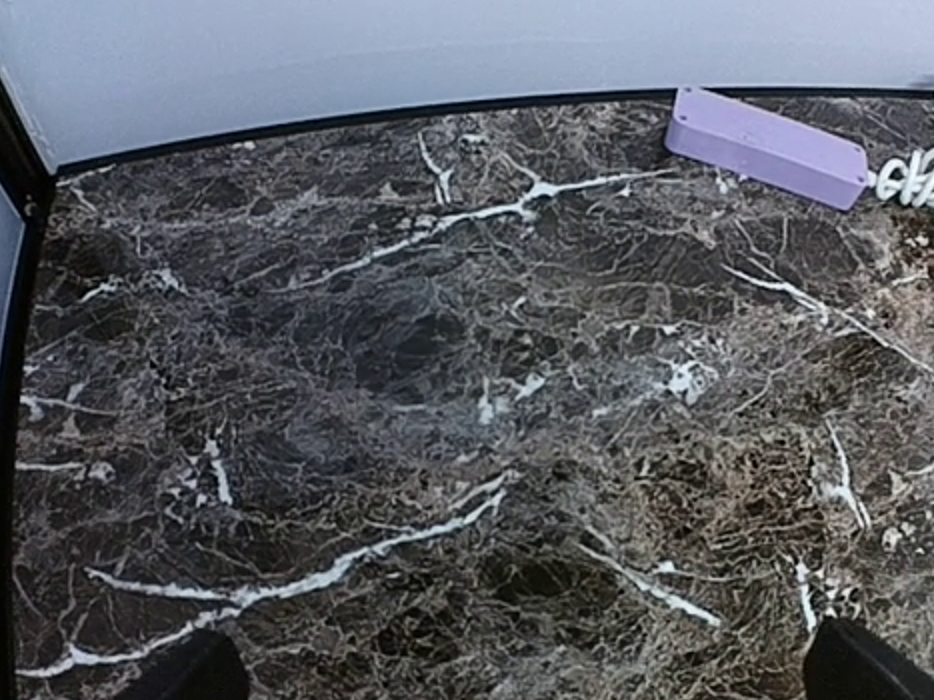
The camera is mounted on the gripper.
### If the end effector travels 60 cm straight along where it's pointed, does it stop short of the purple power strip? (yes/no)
no

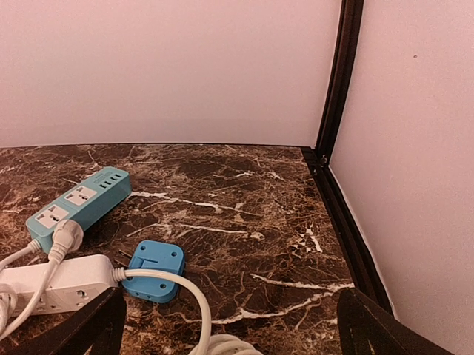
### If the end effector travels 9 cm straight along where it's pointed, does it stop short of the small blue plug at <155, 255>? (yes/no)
yes

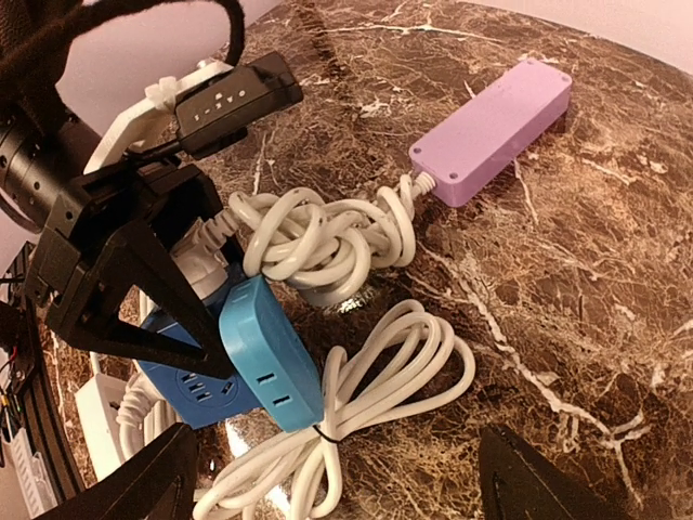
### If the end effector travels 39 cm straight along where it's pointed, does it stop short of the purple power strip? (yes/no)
no

